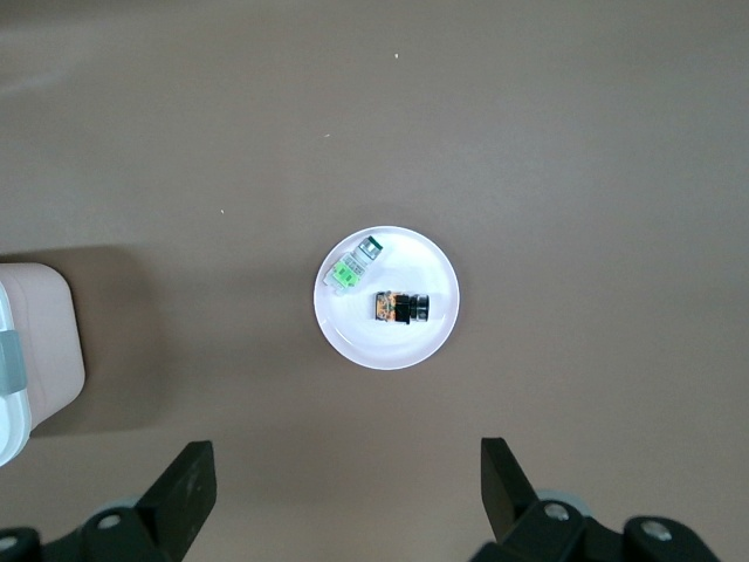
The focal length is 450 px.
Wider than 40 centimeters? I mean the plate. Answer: no
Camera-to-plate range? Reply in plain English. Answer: The depth of the plate is 58.4 centimeters.
